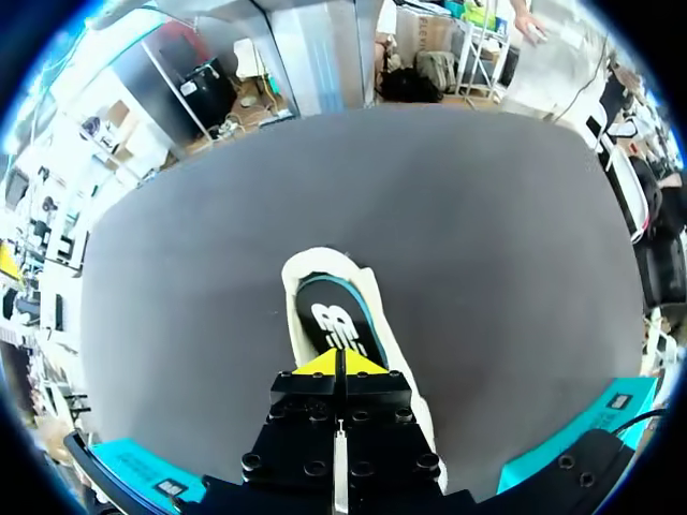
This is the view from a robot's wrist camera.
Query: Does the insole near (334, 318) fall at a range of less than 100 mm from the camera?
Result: no
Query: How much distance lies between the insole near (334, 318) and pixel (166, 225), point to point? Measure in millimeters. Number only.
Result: 384
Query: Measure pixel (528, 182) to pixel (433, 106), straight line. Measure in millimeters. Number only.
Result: 232
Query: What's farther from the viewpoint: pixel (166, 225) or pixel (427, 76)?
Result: pixel (427, 76)
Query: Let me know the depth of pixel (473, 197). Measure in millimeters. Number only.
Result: 280
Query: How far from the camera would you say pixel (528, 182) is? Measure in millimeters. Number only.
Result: 276
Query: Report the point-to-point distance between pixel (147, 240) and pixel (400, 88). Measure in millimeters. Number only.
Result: 1778
